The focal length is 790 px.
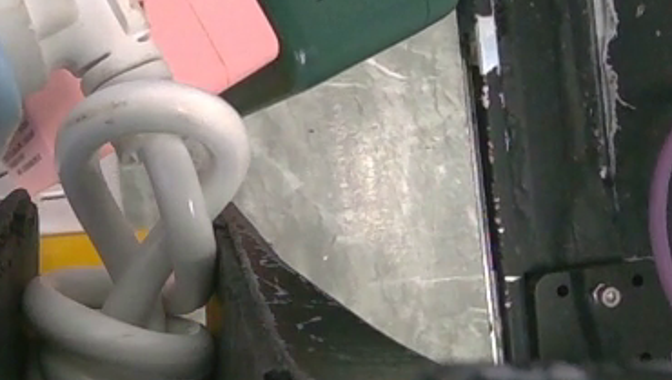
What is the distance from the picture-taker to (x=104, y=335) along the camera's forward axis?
111 mm

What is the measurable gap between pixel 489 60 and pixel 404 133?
0.057 meters

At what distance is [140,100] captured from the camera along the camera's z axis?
9.9 centimetres

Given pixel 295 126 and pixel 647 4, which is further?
pixel 647 4

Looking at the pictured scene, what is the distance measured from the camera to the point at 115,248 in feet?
0.382

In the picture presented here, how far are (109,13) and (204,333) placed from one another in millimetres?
49

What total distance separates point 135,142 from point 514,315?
356 mm

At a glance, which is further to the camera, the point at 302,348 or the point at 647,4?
the point at 647,4

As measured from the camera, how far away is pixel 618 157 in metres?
0.439

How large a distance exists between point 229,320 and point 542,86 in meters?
0.348

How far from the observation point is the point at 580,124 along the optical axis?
0.434 metres

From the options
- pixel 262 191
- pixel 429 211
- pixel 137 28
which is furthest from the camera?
pixel 429 211

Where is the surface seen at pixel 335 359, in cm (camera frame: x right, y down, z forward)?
(-0.1, 1.6, 8.0)

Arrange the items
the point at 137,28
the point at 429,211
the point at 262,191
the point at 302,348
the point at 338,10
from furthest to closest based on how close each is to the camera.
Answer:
the point at 429,211 → the point at 262,191 → the point at 338,10 → the point at 137,28 → the point at 302,348

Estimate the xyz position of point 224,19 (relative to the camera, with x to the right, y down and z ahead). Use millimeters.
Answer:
(-24, -37, 167)

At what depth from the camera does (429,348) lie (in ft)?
1.396

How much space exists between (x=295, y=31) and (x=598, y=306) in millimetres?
307

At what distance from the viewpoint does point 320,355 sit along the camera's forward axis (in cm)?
8.1

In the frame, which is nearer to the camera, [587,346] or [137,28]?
[137,28]

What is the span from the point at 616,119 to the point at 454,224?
99mm

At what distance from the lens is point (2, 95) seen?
81 mm

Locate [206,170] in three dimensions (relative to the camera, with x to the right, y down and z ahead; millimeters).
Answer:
(-18, -3, 107)

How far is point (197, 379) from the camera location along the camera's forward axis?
116 mm
